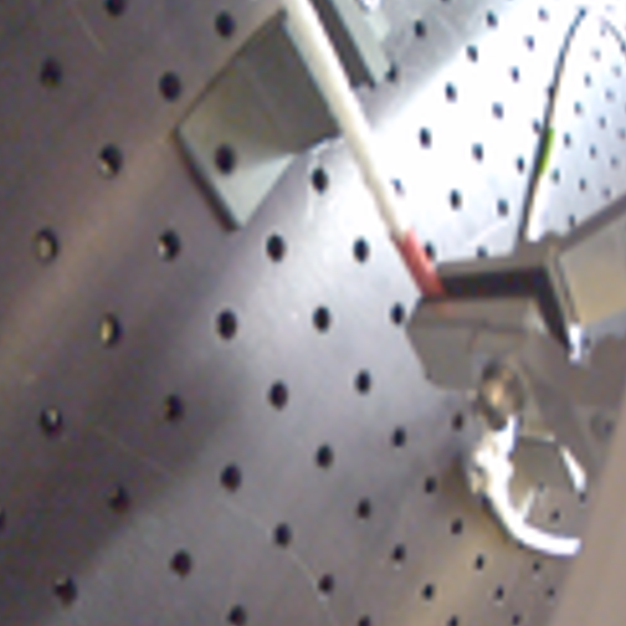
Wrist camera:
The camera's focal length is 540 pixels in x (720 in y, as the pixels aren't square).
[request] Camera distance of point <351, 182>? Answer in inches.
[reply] 7.3 inches, roughly.
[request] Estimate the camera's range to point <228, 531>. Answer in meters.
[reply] Around 0.157 meters.
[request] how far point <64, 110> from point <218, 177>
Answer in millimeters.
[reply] Looks like 46 millimeters.
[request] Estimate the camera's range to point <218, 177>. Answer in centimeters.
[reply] Looks like 15.2 centimeters.
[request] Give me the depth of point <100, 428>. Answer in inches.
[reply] About 5.3 inches.
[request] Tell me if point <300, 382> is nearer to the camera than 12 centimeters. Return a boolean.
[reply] false
